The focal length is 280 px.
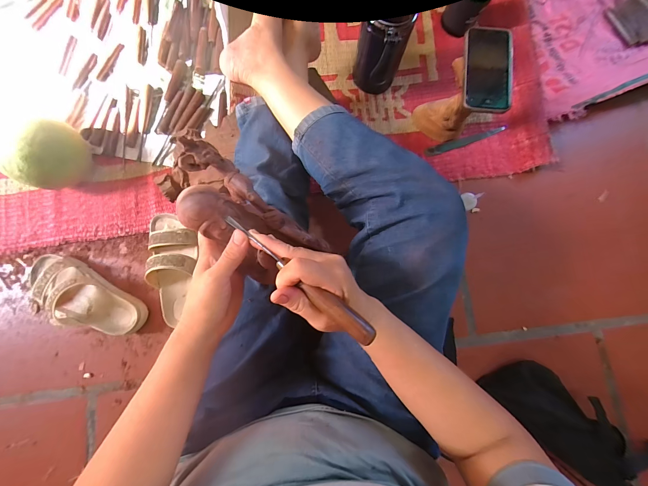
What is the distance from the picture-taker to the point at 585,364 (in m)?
0.580

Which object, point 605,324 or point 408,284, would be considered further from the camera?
point 605,324

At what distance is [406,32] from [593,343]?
71.5 cm

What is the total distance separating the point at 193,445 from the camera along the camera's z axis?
0.327m

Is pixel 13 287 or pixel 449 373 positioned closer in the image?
pixel 449 373

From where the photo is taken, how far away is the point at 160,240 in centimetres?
53.3

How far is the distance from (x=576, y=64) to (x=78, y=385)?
4.146 ft

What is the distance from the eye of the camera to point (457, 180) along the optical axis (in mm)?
611

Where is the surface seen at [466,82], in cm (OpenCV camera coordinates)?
(23.3, -26.2, 45.0)

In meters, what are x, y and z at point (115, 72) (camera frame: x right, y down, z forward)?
(-0.456, -0.373, 0.602)

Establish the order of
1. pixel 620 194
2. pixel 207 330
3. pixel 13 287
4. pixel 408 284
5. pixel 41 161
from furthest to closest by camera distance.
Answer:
pixel 620 194 → pixel 13 287 → pixel 41 161 → pixel 408 284 → pixel 207 330

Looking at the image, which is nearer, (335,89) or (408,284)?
(408,284)

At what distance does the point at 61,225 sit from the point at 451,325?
0.828 meters

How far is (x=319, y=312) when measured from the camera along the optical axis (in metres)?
0.254

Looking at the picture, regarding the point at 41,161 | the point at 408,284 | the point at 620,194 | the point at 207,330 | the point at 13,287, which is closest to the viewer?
the point at 207,330

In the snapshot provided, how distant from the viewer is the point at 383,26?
494 millimetres

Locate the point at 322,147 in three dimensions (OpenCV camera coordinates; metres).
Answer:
(-0.002, -0.131, 0.378)

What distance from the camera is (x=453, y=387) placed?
0.944 ft

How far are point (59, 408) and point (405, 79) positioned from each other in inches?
39.37

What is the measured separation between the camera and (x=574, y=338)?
1.914 feet

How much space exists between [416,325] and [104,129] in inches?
28.10

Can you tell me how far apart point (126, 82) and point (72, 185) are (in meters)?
0.250

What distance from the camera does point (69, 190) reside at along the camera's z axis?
0.577 m
